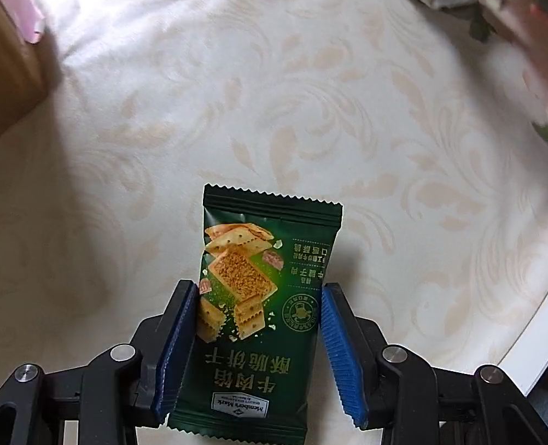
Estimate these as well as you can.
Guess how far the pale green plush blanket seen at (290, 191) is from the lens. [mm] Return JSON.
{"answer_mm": null}
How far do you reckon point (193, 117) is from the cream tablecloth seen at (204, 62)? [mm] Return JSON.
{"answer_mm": 33}
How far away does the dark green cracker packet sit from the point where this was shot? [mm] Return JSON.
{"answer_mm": 109}
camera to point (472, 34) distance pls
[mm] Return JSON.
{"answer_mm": 183}
